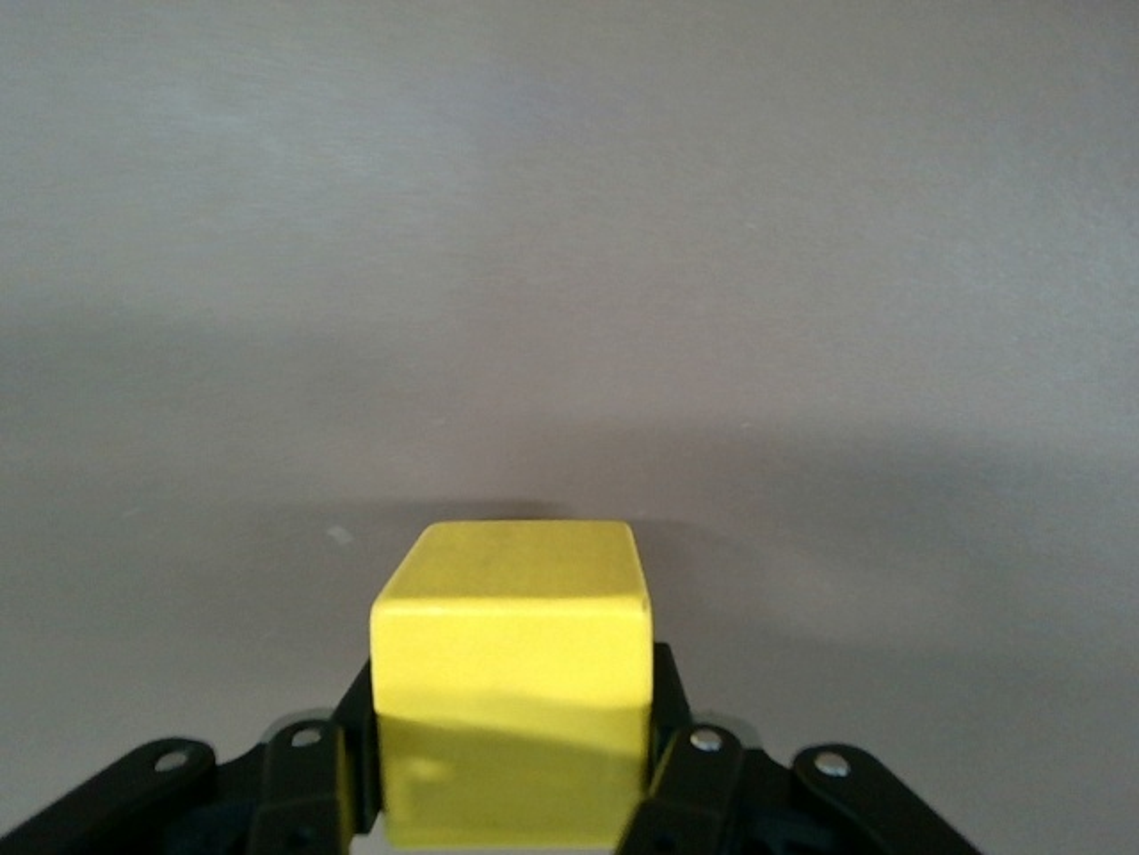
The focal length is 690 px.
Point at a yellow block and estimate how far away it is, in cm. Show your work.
Position in the image: (511, 627)
Endpoints: (374, 684), (650, 684)
Span in pixels = 650 - 374 = 276 px
Real span ≈ 4.9 cm
Distance from the camera = focal length * real span / span in pixels = 690 * 4.9 / 276 = 12.3 cm
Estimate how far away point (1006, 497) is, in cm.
18.8
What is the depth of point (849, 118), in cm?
17.2
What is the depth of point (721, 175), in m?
0.176
